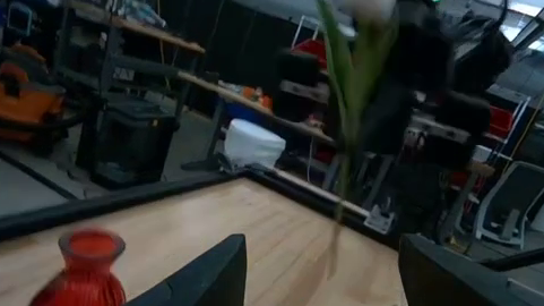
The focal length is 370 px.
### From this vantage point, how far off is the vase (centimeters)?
It's about 22.2 cm away.

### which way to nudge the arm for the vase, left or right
Left, that's it.

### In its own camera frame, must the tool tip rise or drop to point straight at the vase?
Nudge it down.

